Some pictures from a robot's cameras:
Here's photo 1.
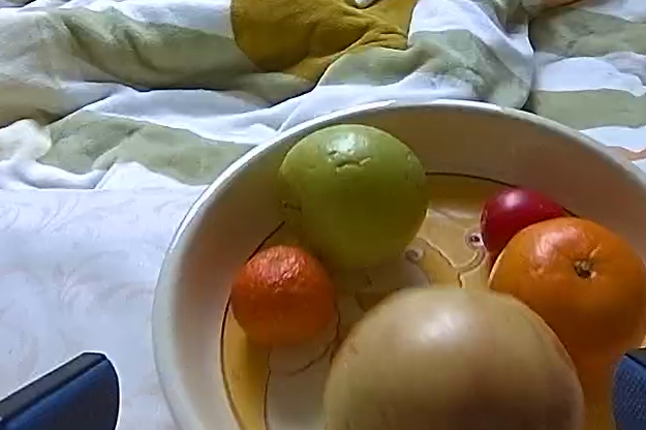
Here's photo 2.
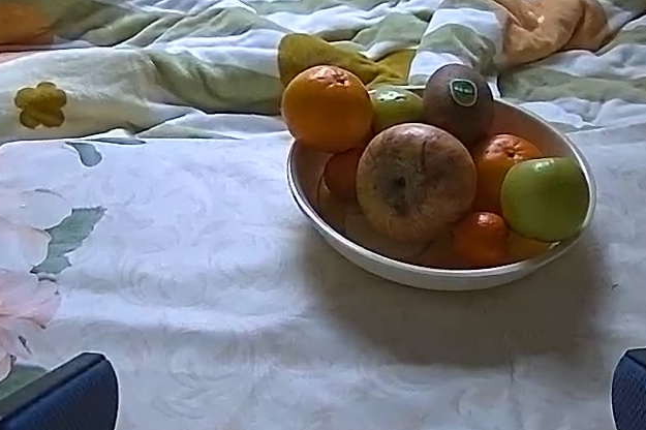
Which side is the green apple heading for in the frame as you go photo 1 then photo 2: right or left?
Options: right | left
right
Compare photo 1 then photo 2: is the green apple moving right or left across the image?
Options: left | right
right
